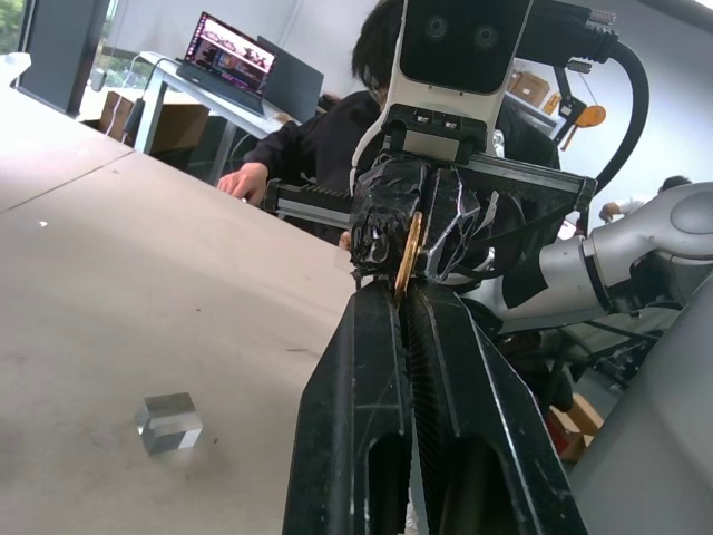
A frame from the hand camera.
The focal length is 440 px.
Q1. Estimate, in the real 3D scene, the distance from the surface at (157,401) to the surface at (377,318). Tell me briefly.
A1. Best guess: 24cm.

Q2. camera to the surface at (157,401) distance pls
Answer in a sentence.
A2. It's 27cm away.

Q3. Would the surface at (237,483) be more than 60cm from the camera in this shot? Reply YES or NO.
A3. NO

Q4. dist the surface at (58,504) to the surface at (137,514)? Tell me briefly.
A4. About 4cm, straight-line.

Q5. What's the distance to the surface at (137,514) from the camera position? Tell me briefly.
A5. 22cm.

